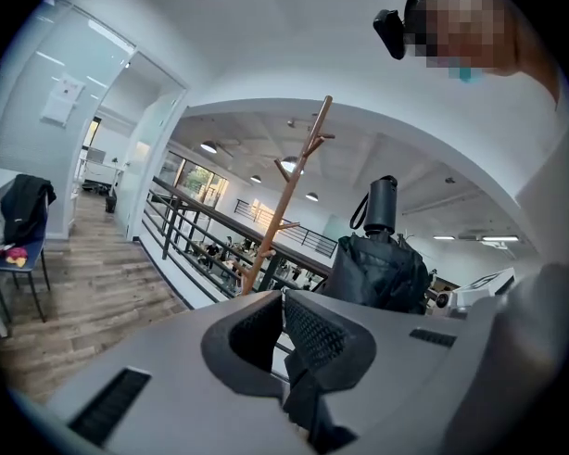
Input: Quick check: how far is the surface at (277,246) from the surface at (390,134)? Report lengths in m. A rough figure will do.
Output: 1.34 m
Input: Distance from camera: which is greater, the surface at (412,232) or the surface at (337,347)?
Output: The surface at (412,232)
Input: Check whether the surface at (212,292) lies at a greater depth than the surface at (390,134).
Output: Yes
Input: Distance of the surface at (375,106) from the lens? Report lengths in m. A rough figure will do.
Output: 0.74 m
